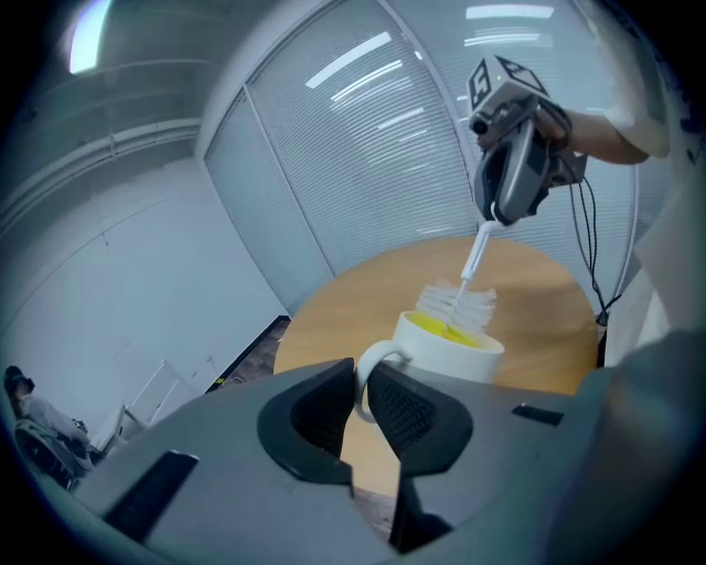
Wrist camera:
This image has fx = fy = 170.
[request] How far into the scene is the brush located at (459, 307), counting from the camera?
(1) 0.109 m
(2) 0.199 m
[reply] 1
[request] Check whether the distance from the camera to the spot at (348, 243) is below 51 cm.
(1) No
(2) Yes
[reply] 1
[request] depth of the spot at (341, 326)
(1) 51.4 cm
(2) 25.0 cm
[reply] 1
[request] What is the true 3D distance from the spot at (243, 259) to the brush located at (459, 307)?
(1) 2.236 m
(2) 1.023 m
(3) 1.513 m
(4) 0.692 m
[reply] 1
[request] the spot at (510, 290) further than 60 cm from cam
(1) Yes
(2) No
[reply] 2
